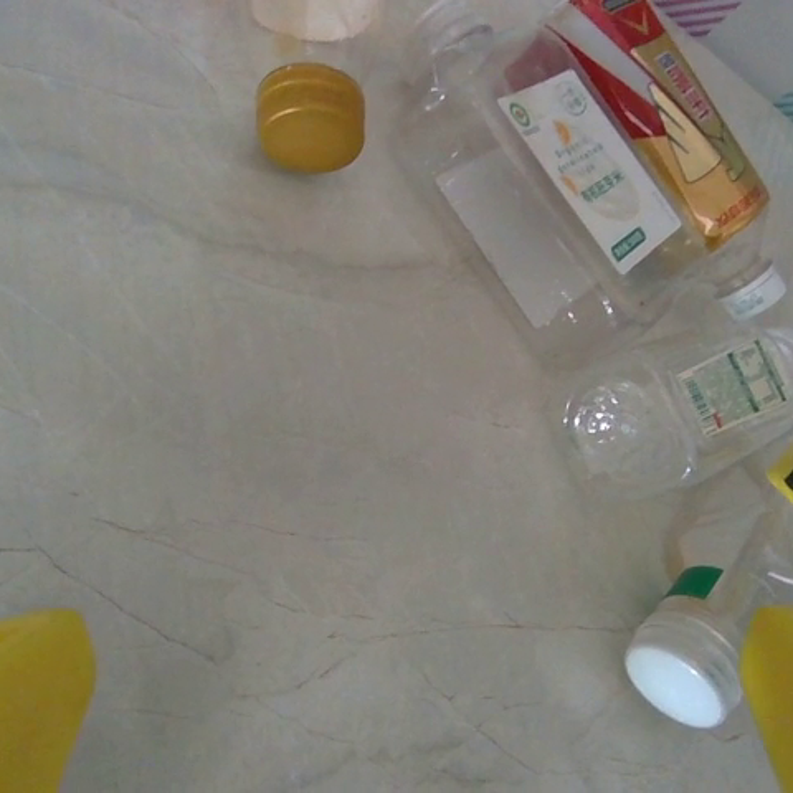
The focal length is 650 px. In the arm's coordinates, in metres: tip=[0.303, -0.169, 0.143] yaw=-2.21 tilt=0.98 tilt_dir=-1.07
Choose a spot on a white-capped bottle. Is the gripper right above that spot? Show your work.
White-capped bottle: at (684, 661)
Going straight down, the gripper lands at: (194, 658)
Error right in the image ≈ 0.160 m
Error up in the image ≈ -0.002 m
Image right, in the arm's axes = (cos(yaw), sin(yaw)) = (cos(-2.21), sin(-2.21)) = (-0.597, -0.803)
Image up, in the arm's axes = (-sin(yaw), cos(yaw)) = (0.803, -0.597)
Move = error right × image right + error up × image up = 0.160 × (-0.597, -0.803) + (-0.002) × (0.803, -0.597) = (-0.097, -0.127) m
Target = tip + move = (0.303, -0.169) + (-0.097, -0.127) = (0.206, -0.296) m
Length of the move = √((-0.097)² + (-0.127)²) = 0.160 m
Lined up (within 0.02 m)? 0.160 ≥ 0.02, so no
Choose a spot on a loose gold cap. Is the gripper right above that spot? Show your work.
Loose gold cap: at (311, 116)
Going straight down, the gripper lands at: (194, 658)
Error right in the image ≈ 0.007 m
Error up in the image ≈ 0.173 m
Image right, in the arm's axes = (cos(yaw), sin(yaw)) = (cos(-2.21), sin(-2.21)) = (-0.597, -0.803)
Image up, in the arm's axes = (-sin(yaw), cos(yaw)) = (0.803, -0.597)
Move = error right × image right + error up × image up = 0.007 × (-0.597, -0.803) + 0.173 × (0.803, -0.597) = (0.135, -0.109) m
Target = tip + move = (0.303, -0.169) + (0.135, -0.109) = (0.438, -0.278) m
Length of the move = √(0.135² + (-0.109)²) = 0.174 m
Lined up (within 0.02 m)? 0.174 ≥ 0.02, so no
